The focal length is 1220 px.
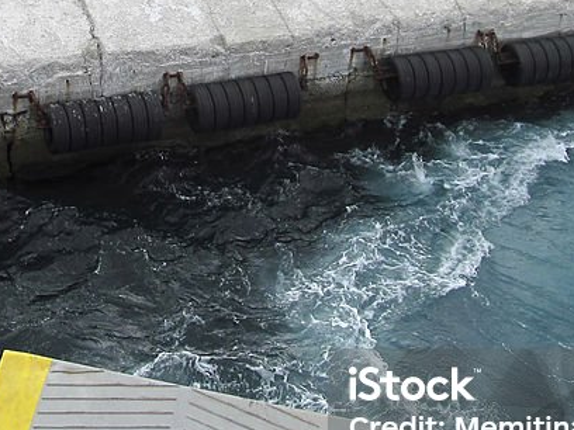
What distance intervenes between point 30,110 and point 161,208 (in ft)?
11.6

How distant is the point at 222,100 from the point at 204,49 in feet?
4.44

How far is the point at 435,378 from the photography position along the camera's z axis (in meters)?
23.1

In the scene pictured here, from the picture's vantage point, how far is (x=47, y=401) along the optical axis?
1583 centimetres

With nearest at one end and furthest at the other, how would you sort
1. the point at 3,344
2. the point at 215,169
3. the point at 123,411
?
the point at 123,411, the point at 3,344, the point at 215,169

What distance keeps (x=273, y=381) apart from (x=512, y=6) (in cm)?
1245

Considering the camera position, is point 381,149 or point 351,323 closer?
point 351,323

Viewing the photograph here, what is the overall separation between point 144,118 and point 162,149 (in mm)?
1528

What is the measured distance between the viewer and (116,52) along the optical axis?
26660 mm

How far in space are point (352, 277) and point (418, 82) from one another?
5749mm

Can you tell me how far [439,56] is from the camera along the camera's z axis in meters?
28.8

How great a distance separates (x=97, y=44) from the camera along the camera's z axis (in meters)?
26.8

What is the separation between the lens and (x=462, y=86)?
28.8 metres

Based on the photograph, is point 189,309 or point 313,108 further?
point 313,108

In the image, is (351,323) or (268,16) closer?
(351,323)

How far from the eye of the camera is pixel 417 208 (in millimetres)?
26861

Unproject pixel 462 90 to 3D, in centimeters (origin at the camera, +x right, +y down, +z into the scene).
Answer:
(402, -286, 2889)

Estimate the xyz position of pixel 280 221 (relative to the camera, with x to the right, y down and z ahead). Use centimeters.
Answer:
(-14, 14, 2610)

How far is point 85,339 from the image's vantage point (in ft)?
75.1

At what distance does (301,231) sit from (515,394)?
19.0 feet

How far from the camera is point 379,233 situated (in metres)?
26.1

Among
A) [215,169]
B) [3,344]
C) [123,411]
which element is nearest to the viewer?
[123,411]

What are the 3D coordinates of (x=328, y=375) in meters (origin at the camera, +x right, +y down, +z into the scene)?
(0.76, 2.98, 22.62)
